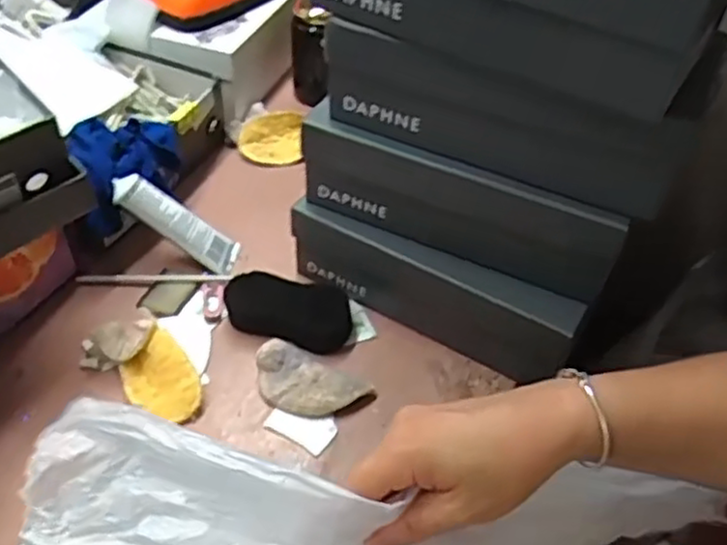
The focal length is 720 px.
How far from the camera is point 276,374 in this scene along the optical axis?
2.206ft

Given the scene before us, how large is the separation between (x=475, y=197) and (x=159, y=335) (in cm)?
31.6

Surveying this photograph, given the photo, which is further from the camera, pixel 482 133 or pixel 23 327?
pixel 23 327

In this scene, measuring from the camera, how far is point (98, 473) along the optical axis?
0.386m

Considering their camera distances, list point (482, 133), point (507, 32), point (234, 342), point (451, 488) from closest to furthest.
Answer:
point (451, 488)
point (507, 32)
point (482, 133)
point (234, 342)

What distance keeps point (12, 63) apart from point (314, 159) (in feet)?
1.580

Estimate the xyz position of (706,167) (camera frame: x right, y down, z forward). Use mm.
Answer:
(508, -155, 1062)

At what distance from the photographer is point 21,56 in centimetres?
89.9

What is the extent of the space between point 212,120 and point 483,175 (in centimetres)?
41.8

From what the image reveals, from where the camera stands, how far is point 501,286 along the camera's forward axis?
0.649 m

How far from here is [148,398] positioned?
25.74 inches

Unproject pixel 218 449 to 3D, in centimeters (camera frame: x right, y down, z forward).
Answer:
(-7.5, 9.2, 37.0)

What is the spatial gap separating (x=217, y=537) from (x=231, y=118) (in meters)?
0.648

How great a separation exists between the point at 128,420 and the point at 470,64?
0.354 meters

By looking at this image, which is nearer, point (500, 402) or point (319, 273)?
point (500, 402)

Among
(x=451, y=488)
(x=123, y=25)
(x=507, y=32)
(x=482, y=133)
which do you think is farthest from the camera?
(x=123, y=25)

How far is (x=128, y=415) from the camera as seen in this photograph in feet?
1.285

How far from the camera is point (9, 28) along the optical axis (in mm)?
903

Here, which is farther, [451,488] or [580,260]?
[580,260]

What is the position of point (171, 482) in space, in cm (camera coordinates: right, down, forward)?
(-10.1, 11.1, 37.7)

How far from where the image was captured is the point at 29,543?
0.367 metres

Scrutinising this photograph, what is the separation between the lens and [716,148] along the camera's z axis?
1.043 m

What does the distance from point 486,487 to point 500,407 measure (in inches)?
1.60
